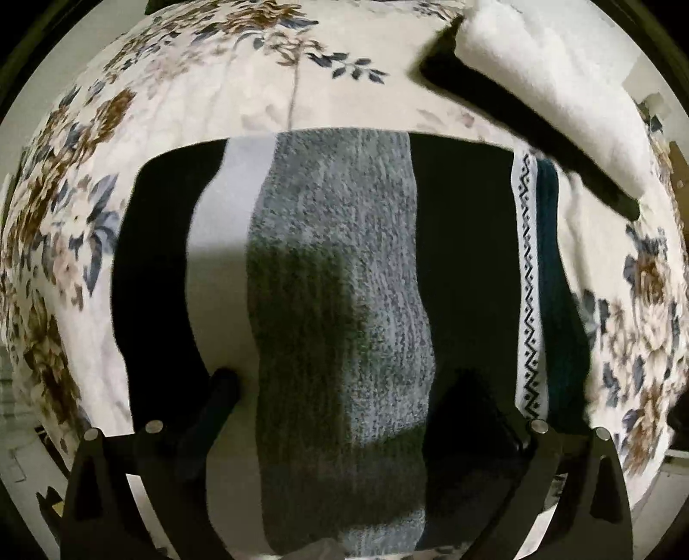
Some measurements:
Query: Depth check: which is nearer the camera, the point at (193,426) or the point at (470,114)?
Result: the point at (193,426)
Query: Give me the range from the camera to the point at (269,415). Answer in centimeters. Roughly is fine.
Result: 10 centimetres
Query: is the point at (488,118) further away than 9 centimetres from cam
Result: yes
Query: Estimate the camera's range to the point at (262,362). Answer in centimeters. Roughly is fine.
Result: 10 centimetres
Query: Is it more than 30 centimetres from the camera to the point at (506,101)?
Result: no
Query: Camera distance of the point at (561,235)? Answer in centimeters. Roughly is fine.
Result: 15 centimetres
